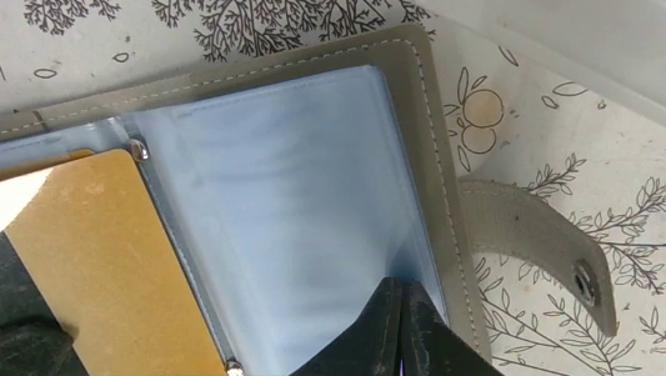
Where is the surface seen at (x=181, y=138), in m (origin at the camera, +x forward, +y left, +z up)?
(0.142, 0.037, 0.012)

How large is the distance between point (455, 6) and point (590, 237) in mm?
79

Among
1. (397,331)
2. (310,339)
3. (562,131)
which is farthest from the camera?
(310,339)

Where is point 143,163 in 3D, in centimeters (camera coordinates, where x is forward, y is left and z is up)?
(14.7, 4.8, 0.6)

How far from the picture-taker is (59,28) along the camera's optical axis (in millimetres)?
145

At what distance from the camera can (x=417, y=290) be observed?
131mm

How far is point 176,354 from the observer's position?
0.163 metres

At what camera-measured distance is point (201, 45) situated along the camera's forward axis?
0.140m

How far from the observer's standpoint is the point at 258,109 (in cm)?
13.3

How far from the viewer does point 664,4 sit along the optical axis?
7.8 centimetres

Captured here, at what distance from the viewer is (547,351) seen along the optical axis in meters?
0.153

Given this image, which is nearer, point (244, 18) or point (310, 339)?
point (244, 18)

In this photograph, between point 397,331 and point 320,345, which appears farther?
point 320,345

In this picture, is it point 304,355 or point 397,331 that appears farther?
point 304,355

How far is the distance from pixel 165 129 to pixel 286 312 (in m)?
0.059

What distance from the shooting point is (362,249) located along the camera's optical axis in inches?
5.65

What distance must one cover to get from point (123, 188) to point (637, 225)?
13.6 cm

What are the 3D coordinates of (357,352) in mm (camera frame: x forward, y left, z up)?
(91, -4, -28)

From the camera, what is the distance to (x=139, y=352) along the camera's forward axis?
16.2 centimetres

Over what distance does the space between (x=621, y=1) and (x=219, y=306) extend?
12.8 cm

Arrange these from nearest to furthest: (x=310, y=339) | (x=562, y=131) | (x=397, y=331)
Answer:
(x=397, y=331) → (x=562, y=131) → (x=310, y=339)

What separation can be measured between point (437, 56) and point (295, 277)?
2.74 inches
